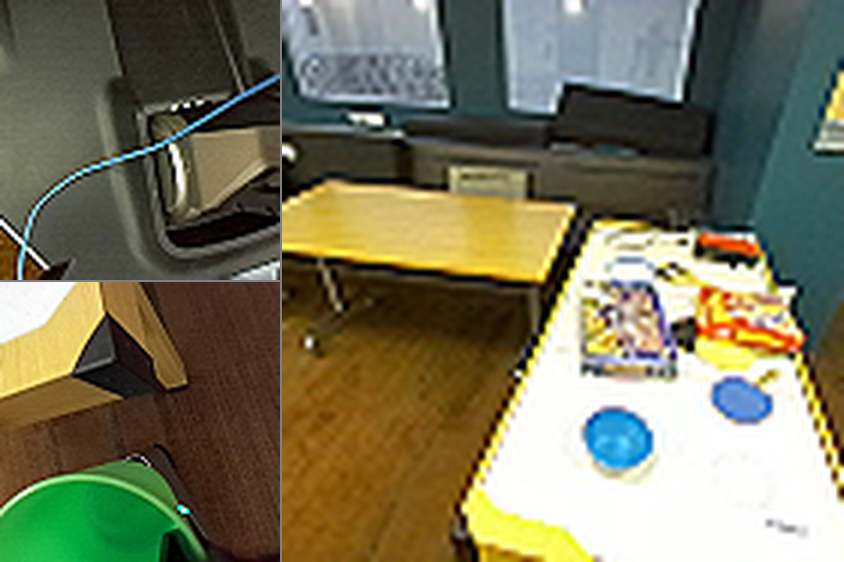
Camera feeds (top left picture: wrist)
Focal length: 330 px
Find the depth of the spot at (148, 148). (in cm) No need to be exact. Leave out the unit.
34
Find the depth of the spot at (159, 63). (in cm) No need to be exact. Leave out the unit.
46
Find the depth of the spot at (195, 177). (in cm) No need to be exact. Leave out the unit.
32
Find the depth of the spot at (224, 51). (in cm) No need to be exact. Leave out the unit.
50
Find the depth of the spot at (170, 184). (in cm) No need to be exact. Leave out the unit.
34
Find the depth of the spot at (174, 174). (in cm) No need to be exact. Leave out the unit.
34
